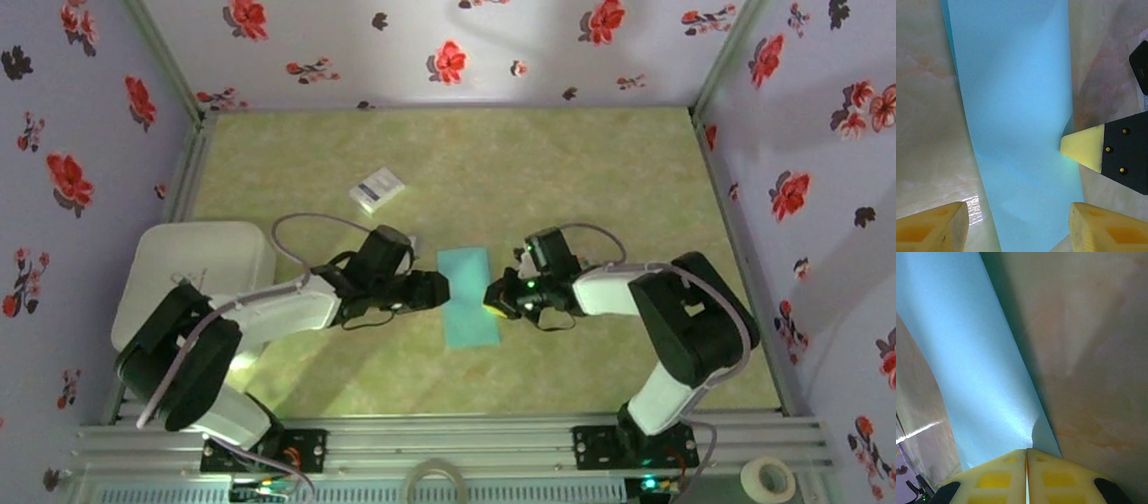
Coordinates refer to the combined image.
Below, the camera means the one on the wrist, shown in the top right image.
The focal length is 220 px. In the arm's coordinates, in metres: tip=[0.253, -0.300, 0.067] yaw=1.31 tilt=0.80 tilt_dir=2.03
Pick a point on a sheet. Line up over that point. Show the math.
Sheet: pixel (1016, 111)
Where the gripper would land: (967, 176)
Offset right in the image ≈ 0.037 m
Offset up in the image ≈ 0.044 m
Image right, in the arm's axes = (cos(yaw), sin(yaw)) = (cos(1.31), sin(1.31)) = (0.258, 0.966)
Image up, in the arm's axes = (-sin(yaw), cos(yaw)) = (-0.966, 0.258)
Move = offset right × image right + offset up × image up = 0.037 × (0.258, 0.966) + 0.044 × (-0.966, 0.258) = (-0.033, 0.047) m
New position = tip + move = (0.253, -0.300) + (-0.033, 0.047) = (0.220, -0.253) m
Length of the move = √((-0.033)² + 0.047²) = 0.057 m
Lined up to begin with (within 0.02 m)? 0.057 ≥ 0.02, so no
